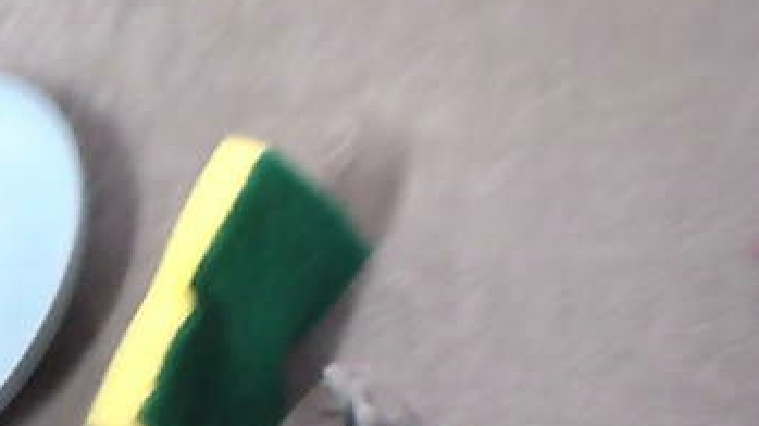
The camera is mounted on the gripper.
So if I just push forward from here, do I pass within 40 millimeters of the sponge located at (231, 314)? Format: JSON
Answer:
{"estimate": false}
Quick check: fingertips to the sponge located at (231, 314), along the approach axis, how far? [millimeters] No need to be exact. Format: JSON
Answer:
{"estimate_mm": 162}
